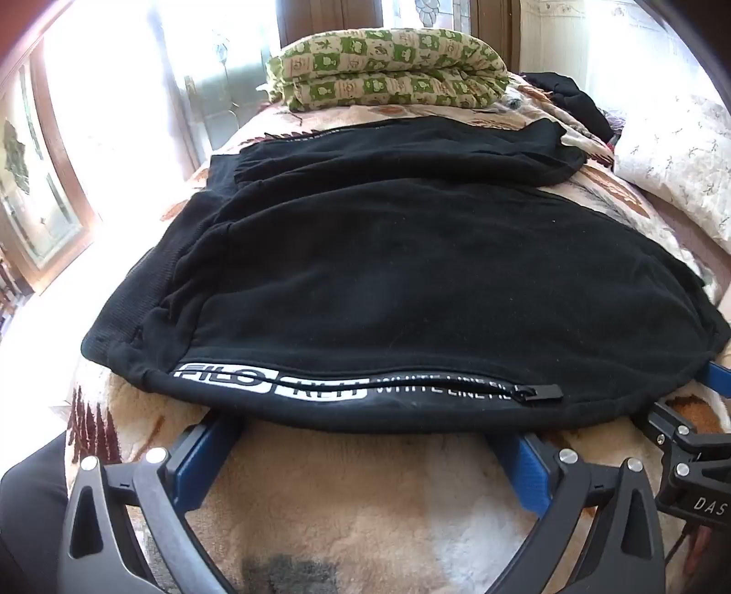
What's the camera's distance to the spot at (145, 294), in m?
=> 0.121 meters.
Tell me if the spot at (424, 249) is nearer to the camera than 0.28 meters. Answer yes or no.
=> Yes.
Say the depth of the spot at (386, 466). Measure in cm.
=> 8.6 centimeters.
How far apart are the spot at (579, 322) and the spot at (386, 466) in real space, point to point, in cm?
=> 12.2 centimeters.
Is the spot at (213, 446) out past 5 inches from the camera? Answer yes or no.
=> No.
